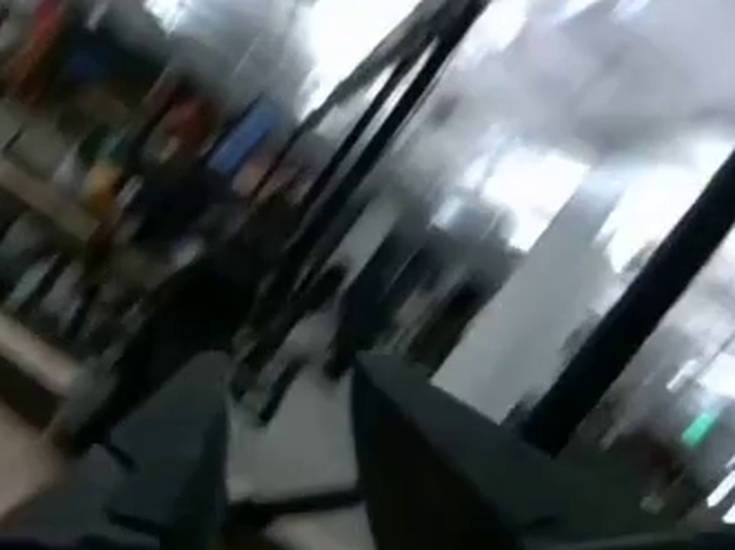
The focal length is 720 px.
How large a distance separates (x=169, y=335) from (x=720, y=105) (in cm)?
432.3

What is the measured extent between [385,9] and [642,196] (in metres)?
1.976

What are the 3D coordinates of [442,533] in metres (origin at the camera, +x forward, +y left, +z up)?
(0.077, -0.007, -0.027)

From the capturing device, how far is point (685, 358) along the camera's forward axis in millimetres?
4436

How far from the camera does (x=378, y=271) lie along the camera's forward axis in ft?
15.833

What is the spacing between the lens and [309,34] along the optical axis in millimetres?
4823

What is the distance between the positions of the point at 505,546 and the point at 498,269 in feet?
15.931

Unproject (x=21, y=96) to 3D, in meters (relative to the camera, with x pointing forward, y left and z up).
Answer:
(4.820, 2.493, 1.298)

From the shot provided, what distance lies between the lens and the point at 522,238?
4.842 m

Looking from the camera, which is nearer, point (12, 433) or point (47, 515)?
point (47, 515)

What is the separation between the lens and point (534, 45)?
4.508 m

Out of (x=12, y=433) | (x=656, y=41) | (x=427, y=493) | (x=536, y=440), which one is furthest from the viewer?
(x=656, y=41)

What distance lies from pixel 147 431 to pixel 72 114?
5.332m

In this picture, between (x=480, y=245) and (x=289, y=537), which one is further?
(x=480, y=245)

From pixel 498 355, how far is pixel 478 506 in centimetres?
490.0

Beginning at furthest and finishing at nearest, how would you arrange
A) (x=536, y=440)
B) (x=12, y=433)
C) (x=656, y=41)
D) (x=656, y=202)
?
(x=656, y=202)
(x=656, y=41)
(x=536, y=440)
(x=12, y=433)

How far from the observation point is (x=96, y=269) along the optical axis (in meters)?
1.721

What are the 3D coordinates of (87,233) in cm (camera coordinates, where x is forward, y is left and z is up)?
(172.2, 70.4, 10.4)

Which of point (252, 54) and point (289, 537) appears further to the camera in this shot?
point (252, 54)

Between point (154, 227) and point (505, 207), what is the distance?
3301mm

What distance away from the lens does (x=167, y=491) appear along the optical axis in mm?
63

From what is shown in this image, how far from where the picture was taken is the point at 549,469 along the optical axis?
0.243 feet

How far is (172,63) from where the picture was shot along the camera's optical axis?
4.821 m
